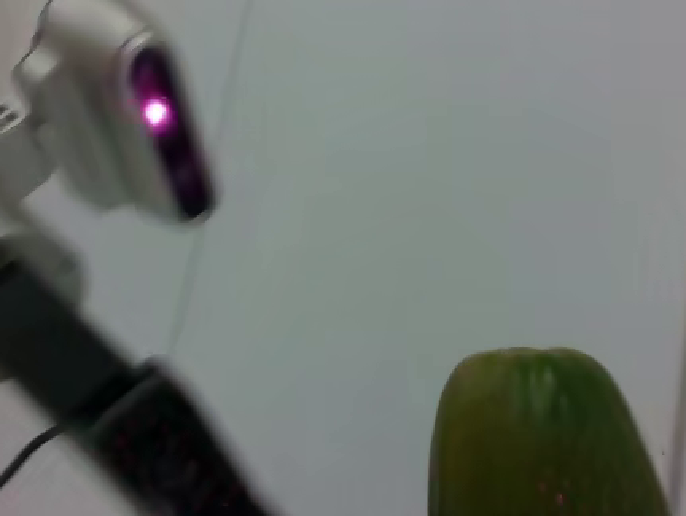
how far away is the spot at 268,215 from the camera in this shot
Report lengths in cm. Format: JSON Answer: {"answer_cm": 56.3}
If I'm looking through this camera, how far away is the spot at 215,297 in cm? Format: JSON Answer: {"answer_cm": 58.0}
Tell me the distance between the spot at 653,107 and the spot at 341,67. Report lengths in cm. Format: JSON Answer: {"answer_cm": 19.9}
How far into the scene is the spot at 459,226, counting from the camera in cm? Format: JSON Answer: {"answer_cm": 48.1}
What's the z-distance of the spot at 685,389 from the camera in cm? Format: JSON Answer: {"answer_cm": 38.1}
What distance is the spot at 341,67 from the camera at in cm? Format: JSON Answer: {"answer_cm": 55.3}
